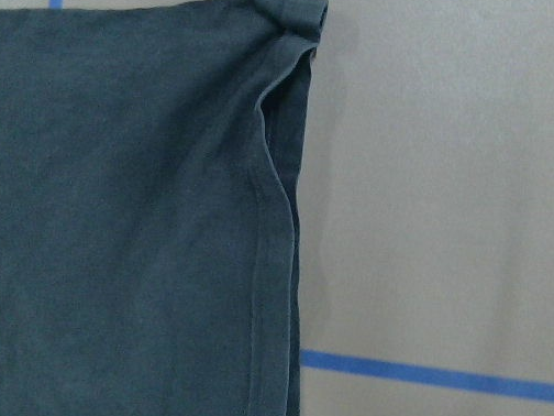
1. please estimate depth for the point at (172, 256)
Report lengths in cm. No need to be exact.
Roughly 30cm
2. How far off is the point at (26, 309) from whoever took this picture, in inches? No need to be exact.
Roughly 12in
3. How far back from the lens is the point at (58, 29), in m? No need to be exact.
Roughly 0.32m
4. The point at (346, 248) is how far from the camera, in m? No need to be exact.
Roughly 0.29m
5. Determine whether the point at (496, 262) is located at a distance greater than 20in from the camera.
No
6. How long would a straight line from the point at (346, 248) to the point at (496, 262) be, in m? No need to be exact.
Roughly 0.08m
